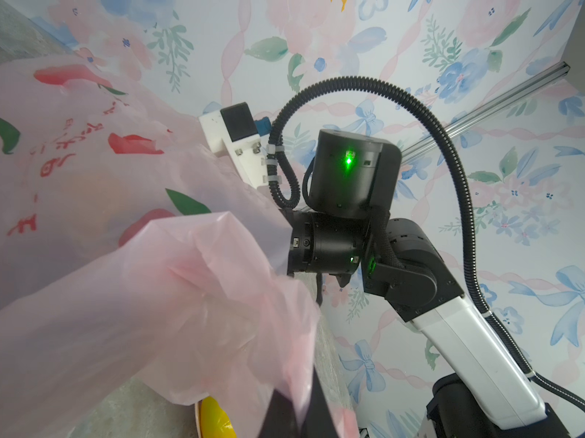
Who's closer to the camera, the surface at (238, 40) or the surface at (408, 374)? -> the surface at (238, 40)
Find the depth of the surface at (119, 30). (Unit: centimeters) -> 43.3 centimetres
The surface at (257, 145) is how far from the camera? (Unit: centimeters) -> 22.6 centimetres
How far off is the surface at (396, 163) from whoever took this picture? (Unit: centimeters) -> 20.5 centimetres
